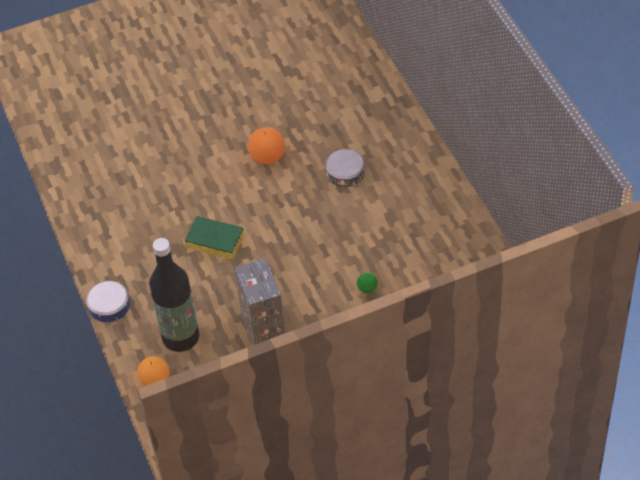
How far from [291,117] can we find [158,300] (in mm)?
680

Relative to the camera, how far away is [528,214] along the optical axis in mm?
3094

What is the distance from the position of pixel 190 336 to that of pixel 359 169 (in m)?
0.542

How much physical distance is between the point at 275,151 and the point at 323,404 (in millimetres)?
885

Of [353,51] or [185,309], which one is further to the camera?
[353,51]

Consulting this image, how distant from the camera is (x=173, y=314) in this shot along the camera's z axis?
3.041 metres

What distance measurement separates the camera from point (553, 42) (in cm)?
485.1

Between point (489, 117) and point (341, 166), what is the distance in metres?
0.398

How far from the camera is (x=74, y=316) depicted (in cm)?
430.5

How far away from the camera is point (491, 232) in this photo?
129.43 inches

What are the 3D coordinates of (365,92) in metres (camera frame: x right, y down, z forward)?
(0.102, -0.332, 3.552)

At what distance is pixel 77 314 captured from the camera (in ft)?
14.137

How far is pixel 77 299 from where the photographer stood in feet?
14.240

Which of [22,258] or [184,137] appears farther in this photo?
[22,258]

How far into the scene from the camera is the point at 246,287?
3.030 metres

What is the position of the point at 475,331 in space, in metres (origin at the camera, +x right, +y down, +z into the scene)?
(0.263, 0.155, 2.666)

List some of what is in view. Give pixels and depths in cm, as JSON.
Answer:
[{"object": "can", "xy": [345, 168], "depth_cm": 337.0}, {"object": "box", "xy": [259, 301], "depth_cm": 300.9}]
